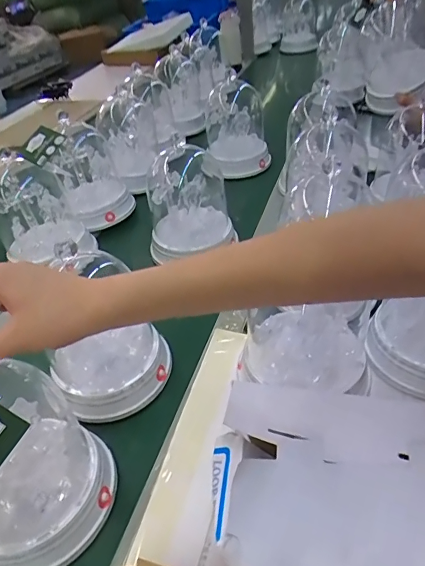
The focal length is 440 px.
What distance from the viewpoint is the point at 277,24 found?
1.53 metres

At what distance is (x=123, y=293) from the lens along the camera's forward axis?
0.32 meters

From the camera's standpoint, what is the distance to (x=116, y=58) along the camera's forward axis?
1697 millimetres

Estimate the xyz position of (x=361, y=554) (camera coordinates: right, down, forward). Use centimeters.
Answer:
(10.8, 19.8, 32.0)

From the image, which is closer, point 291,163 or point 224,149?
point 291,163

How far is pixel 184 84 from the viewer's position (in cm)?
109.0

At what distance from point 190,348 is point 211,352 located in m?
0.03

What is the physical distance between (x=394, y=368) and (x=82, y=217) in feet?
1.92

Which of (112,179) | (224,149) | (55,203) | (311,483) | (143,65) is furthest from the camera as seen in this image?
(143,65)

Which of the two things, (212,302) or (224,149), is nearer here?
(212,302)

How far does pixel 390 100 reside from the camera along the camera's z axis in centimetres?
85.7

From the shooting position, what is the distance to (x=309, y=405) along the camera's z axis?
0.41 metres

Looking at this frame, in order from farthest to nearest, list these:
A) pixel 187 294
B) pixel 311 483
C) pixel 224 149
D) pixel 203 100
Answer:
pixel 203 100
pixel 224 149
pixel 311 483
pixel 187 294

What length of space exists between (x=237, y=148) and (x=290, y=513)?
0.82 m

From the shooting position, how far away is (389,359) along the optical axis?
50.5 centimetres

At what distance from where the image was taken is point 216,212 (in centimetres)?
75.5

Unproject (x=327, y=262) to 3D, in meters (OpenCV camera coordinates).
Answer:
(0.076, -0.013, 0.291)

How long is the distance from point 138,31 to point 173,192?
1.46 m

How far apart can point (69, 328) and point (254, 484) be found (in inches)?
7.27

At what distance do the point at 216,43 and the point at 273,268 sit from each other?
1.29m

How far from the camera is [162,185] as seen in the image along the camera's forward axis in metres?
0.69

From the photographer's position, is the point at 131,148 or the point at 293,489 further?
the point at 131,148

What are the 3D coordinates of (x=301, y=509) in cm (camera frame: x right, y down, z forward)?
(6.7, 17.2, 33.3)
